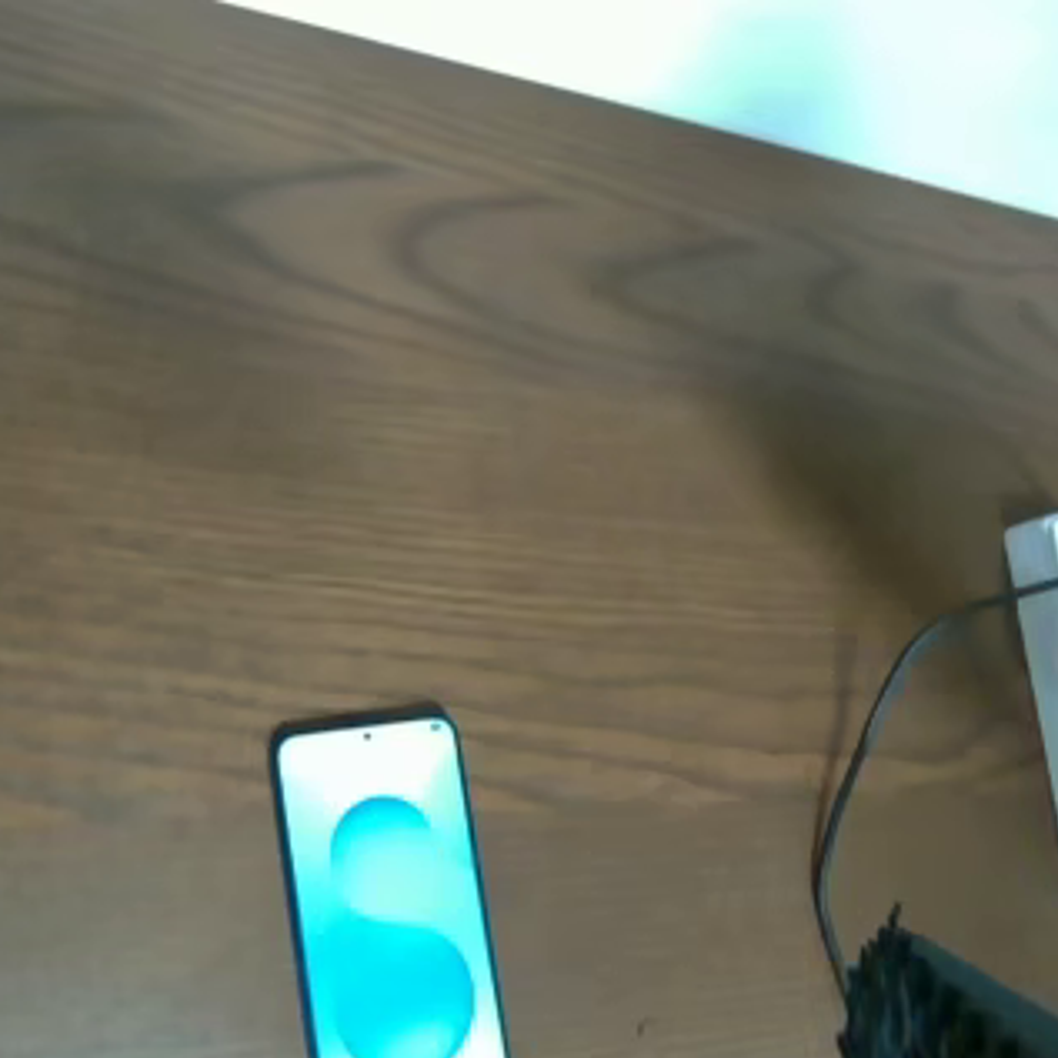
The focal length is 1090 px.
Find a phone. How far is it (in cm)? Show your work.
Pixel: (388, 912)
Edge pixels: (297, 954), (489, 927)
Span in pixels = sqrt((489 - 297)^2 + (954 - 927)^2) = 194 px
Real span ≈ 7.5 cm
Depth = focal length * real span / span in pixels = 1090 * 7.5 / 194 = 42.1 cm
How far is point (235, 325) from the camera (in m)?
0.440
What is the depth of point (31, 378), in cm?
40.2
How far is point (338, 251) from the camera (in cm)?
46.6
